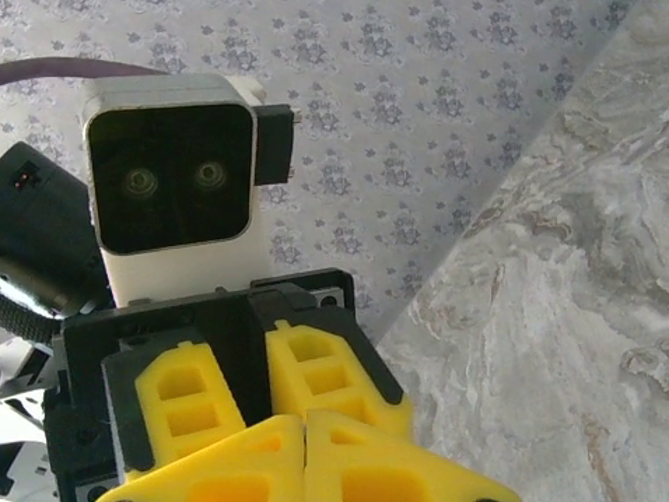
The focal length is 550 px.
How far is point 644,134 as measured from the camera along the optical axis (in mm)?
550

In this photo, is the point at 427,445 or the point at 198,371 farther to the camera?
the point at 427,445

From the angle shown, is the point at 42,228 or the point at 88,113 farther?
the point at 42,228

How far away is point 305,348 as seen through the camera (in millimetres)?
142

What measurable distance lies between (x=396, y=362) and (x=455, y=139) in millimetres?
313

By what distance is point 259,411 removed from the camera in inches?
6.56

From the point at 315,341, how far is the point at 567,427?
377mm

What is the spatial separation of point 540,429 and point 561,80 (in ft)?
1.67

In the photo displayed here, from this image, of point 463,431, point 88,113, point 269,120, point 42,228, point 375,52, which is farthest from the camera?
point 375,52

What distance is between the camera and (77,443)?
0.15m

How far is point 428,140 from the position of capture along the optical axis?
0.75m

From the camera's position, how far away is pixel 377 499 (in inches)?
2.94

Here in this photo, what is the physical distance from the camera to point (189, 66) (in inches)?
25.41

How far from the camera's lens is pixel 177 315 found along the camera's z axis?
151 mm

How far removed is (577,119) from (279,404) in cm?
62.4

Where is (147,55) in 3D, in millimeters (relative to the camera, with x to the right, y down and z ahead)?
(-223, -234, 630)

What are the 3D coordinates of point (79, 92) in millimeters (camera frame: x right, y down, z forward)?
(-305, -189, 626)

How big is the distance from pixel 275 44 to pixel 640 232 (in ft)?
1.47

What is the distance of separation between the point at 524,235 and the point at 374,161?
0.729ft

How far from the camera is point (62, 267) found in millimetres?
203

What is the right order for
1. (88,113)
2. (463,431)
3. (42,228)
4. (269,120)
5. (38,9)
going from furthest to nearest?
(38,9) → (463,431) → (42,228) → (269,120) → (88,113)

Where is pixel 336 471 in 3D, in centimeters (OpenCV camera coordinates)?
(0.0, 2.9, 7.2)

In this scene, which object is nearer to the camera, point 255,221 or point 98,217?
point 98,217
